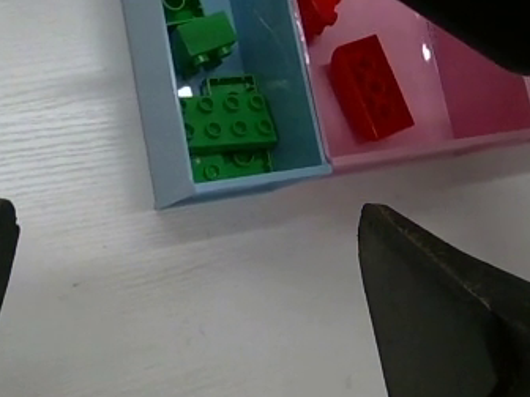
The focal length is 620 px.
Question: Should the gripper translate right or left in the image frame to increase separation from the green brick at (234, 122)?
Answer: Left.

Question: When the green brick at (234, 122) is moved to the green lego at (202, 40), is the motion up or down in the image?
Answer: Up.

